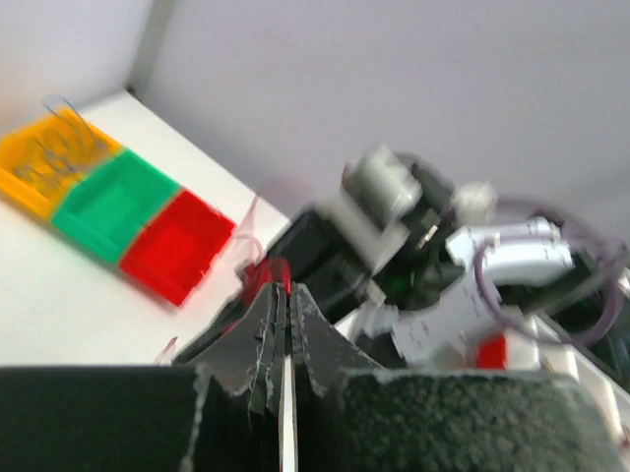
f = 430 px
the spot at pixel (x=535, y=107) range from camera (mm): 725
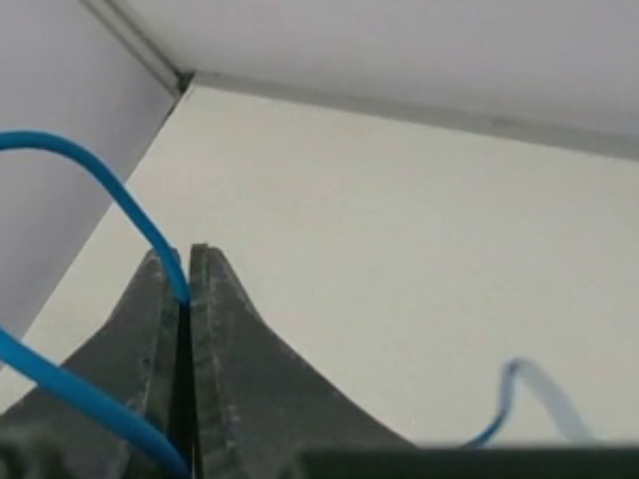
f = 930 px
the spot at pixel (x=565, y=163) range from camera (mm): 704
